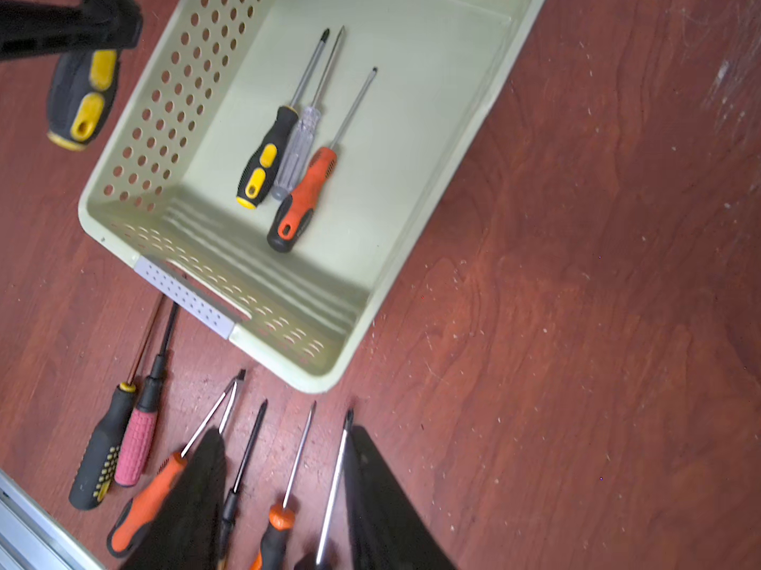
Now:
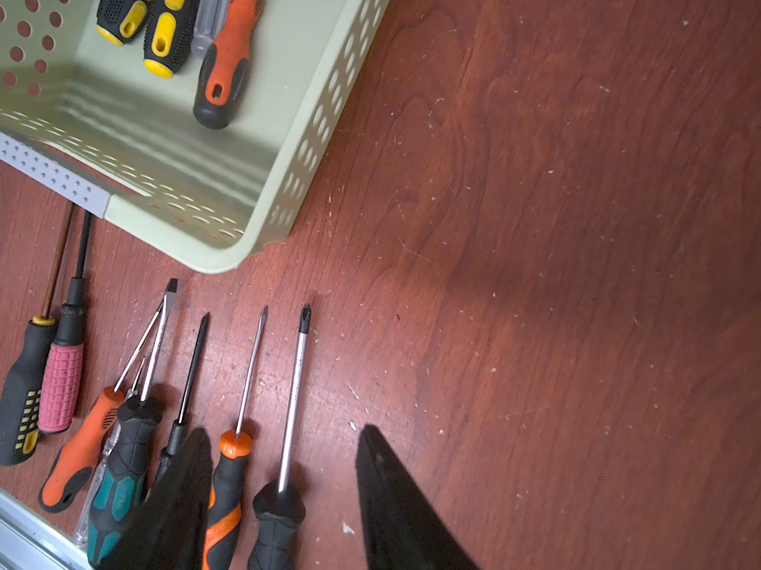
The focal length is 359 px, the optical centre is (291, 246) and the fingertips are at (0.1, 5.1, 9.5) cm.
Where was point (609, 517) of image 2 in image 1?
out of view
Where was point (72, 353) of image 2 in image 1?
[150, 419]
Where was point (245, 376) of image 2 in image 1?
[293, 458]
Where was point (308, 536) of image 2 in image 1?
out of view
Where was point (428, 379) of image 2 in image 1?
[444, 482]
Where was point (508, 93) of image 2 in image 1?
[515, 266]
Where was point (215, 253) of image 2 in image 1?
[312, 379]
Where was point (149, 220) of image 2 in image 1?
[260, 345]
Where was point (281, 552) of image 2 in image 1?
out of view
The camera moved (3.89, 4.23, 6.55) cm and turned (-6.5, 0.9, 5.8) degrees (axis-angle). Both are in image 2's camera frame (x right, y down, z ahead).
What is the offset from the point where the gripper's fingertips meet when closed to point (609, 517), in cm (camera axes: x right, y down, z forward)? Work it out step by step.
In image 1: out of view, so can't triangulate
Estimated depth ≈ 17.4 cm
Right of the camera ≈ 15.5 cm
Down from the camera ≈ 12.3 cm
Offset = (right, down, depth) − fingertips = (15.5, 12.3, 17.4) − (0.1, 5.1, 9.5) = (15.4, 7.2, 7.9) cm
If I closed now, would that point be between the fingertips? no
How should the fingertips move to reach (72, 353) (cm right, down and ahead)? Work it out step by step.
In image 1: (150, 419)
Lens distortion: small
With the camera's turn undone = (150, 419) rotated by (6.5, -0.9, -5.8) degrees = (166, 385)
Parallax in x = 166 − 72 = 94 px
Pixels from centre = 166 − 291 = -125 px
Depth = (focal length × move right − pixels from centre × move ahead) ÷ parallax = (359 × 3.89 − (-125) × 6.55) ÷ 94 = (1396.51 − (-818.75)) ÷ 94 = 2215.26 ÷ 94 = 23.6 cm
Right of the camera ≈ -14.4 cm
Down from the camera ≈ 6.6 cm
Offset = (right, down, depth) − fingertips = (-14.4, 6.6, 23.6) − (0.1, 5.1, 9.5) = (-14.5, 1.5, 14.1) cm
If I closed now, would that point be between the fingertips? no
